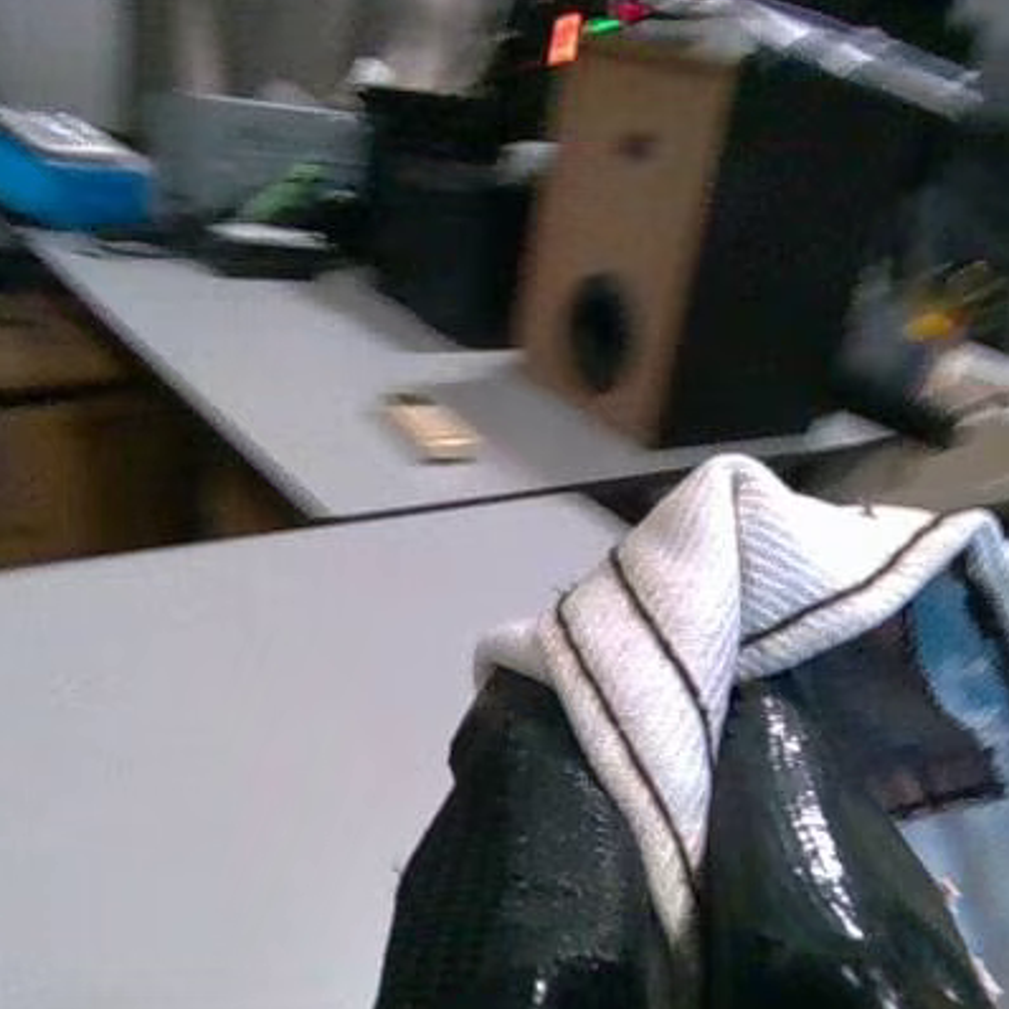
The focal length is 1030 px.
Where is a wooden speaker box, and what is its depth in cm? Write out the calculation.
Position in the image: (716, 201)
Edges: (635, 437), (762, 54)
Size in the image = sqrt((762 - 635)^2 + (437 - 54)^2) = 404 px
True size ≈ 32.7 cm
Distance = focal length * true size / size in the image = 1030 * 32.7 / 404 = 83.4 cm
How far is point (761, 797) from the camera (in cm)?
6.6
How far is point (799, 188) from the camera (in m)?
0.903
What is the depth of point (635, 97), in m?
0.865
